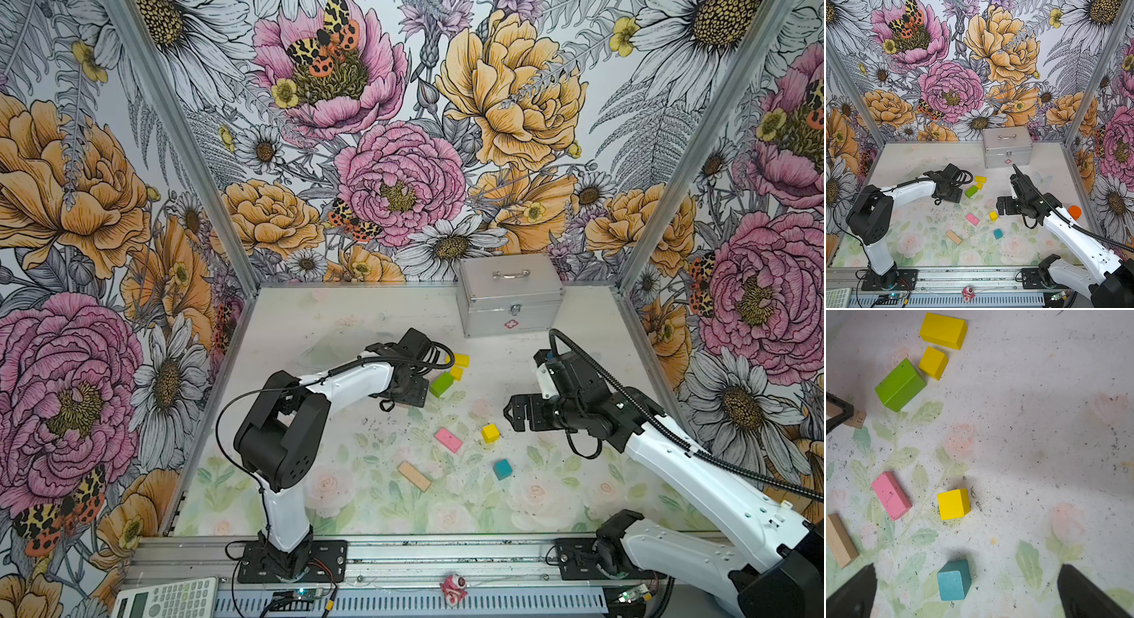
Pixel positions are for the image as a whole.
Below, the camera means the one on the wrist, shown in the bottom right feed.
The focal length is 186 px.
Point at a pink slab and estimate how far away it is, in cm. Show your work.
Position in the image: (891, 495)
Edges: (879, 476), (903, 515)
Size in pixels = √((903 − 879)² + (515 − 476)²) = 46 px
Real size ≈ 6.2 cm
Depth = focal length × real size / size in pixels = 186 × 6.2 / 46 = 25.1 cm
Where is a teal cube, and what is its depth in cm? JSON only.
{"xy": [954, 580], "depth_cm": 21.1}
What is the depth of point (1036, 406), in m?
0.23
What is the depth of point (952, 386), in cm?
25.9
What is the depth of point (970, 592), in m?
0.24
